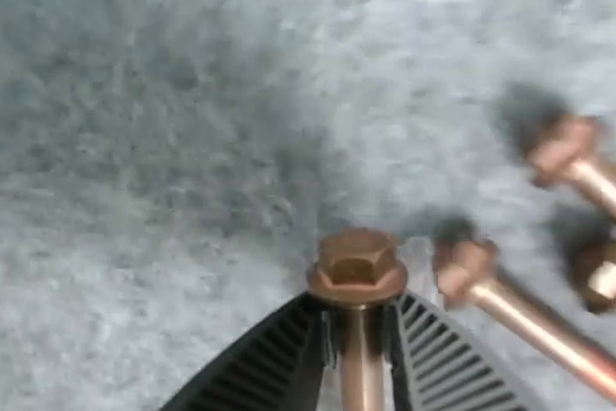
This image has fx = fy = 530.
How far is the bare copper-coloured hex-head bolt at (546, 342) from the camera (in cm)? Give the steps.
Real size ~ 6.3 cm
Opposite edges: (448, 254), (615, 404)
Size in the image = sqrt((615 - 448)**2 + (404 - 254)**2) = 224 px
Depth = focal length * real size / size in the image = 530 * 6.3 / 224 = 14.9 cm
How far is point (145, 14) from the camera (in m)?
0.139
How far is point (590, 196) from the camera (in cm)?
13.3
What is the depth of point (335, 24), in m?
0.137
